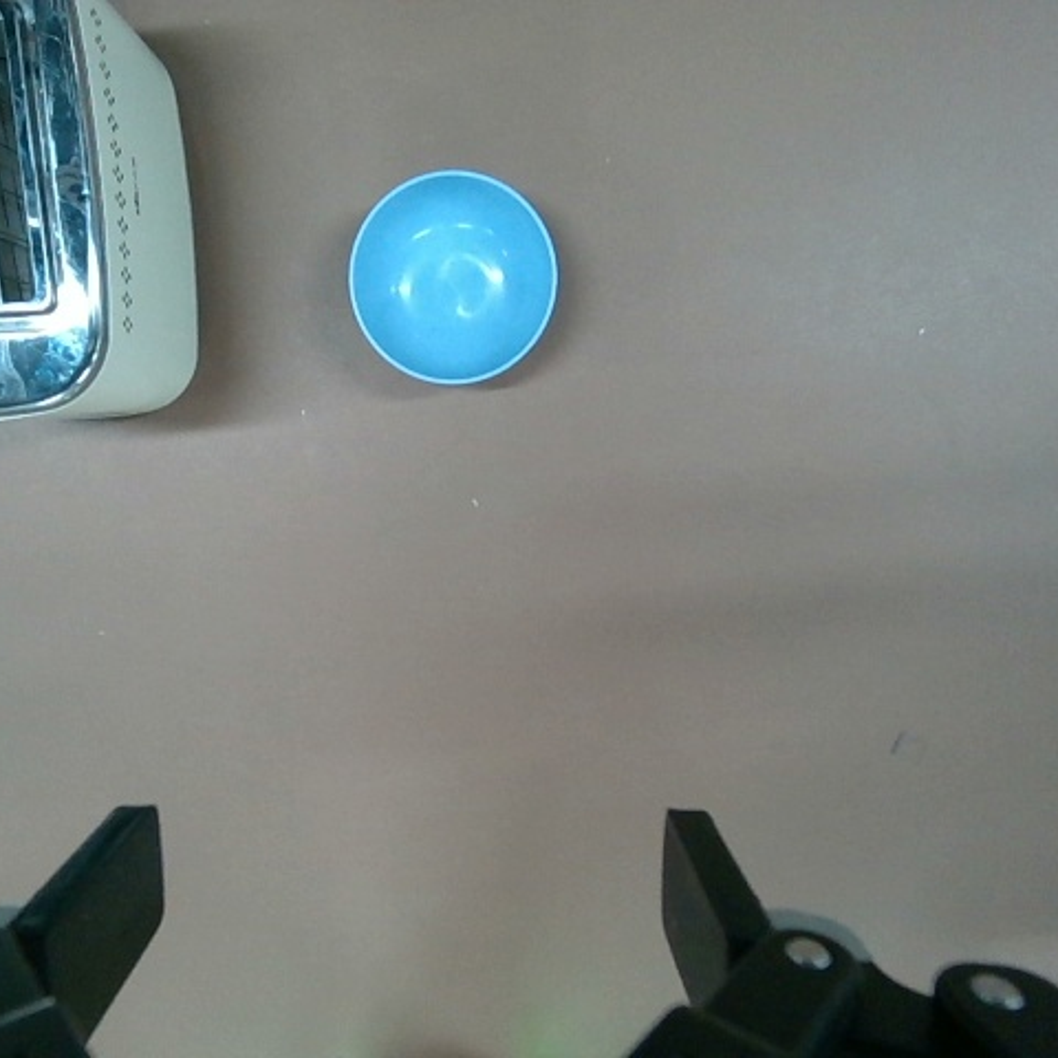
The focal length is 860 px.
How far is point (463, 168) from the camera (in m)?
0.59
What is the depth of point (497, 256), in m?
0.58
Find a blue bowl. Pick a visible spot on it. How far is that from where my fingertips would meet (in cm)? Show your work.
Where the fingertips would meet: at (411, 861), depth ≈ 16.4 cm
Blue bowl: at (450, 254), depth ≈ 58.5 cm
Forward = object depth - fingertip depth = 58.5 - 16.4 = 42.1 cm
Right of the fingertips ≈ 0.0 cm
Down from the fingertips ≈ -25.7 cm
Total distance = √(forward² + right² + down²) = √(42.1² + 0.0² + (-25.7)²) = 49.3 cm
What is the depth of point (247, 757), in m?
0.65
